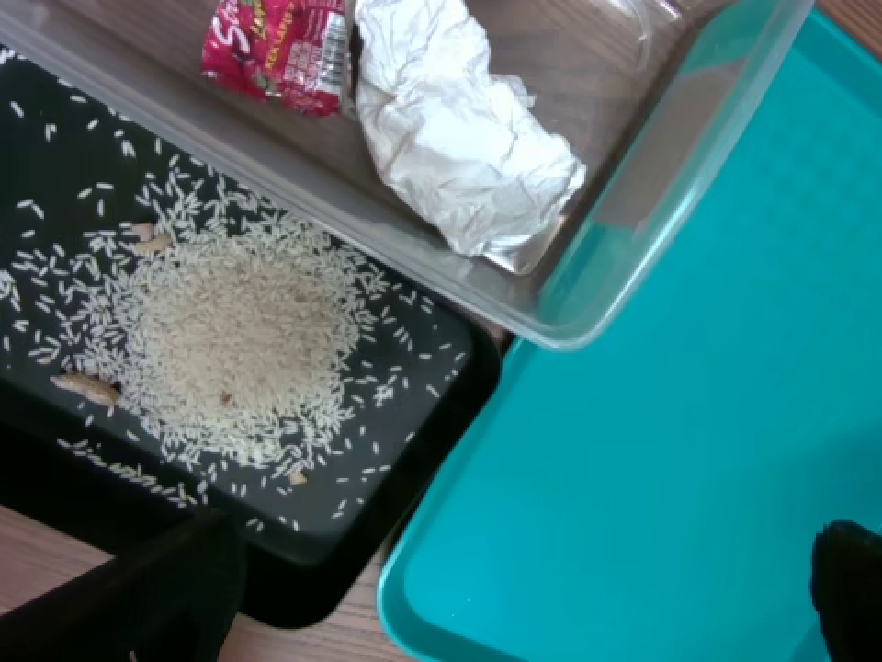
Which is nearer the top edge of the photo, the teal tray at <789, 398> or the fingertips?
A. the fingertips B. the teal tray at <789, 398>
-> B
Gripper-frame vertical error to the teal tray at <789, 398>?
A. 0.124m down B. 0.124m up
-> A
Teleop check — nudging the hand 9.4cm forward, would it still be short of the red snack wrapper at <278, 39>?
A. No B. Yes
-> B
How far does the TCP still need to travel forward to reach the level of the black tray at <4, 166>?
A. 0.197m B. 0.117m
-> A
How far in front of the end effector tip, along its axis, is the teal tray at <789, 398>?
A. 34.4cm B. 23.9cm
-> B
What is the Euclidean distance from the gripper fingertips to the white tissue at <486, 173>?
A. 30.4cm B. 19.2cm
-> B
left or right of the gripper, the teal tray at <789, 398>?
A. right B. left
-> A
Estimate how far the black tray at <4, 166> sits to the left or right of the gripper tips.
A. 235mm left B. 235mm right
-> A
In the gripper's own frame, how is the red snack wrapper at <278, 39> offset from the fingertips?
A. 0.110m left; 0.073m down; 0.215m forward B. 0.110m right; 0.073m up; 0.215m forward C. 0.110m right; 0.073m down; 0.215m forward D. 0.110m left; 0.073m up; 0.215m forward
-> D
